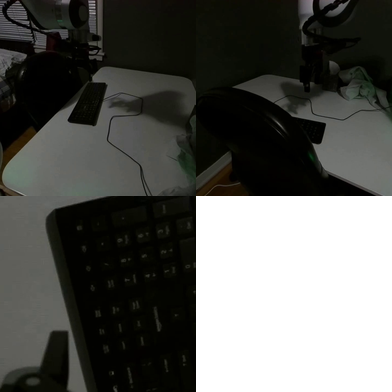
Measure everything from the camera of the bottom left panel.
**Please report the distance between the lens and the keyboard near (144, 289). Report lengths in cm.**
36.2 cm

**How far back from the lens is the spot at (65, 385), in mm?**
138 mm

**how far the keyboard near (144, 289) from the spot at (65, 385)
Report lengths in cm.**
23.5 cm

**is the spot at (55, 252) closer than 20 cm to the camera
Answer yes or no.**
no

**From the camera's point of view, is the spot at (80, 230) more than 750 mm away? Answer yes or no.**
no

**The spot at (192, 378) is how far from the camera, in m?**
0.385 m

